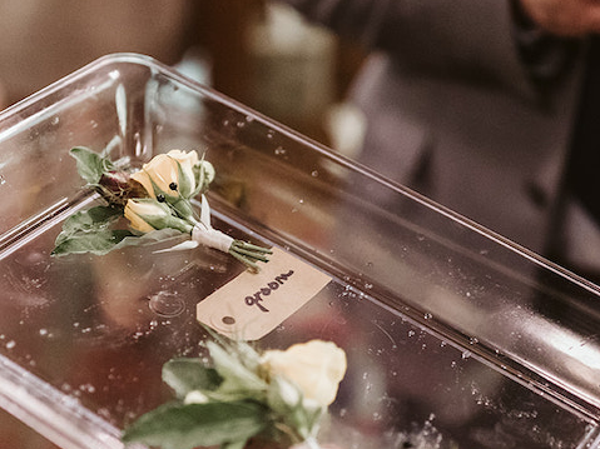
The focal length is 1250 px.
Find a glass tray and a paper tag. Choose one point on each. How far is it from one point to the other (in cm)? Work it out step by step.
Glass tray: at (378, 303), depth ≈ 56.3 cm
Paper tag: at (261, 297), depth ≈ 54.9 cm
Gap across the image ≈ 5.3 cm
Depth gap = 56.3 - 54.9 = 1.4 cm
Straight-line distance = sqrt(gap across the image^2 + depth gap^2) = sqrt(5.3^2 + 1.4^2) = 5.5 cm
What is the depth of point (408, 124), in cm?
80.1
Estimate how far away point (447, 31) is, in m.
0.740
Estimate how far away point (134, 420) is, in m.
0.495
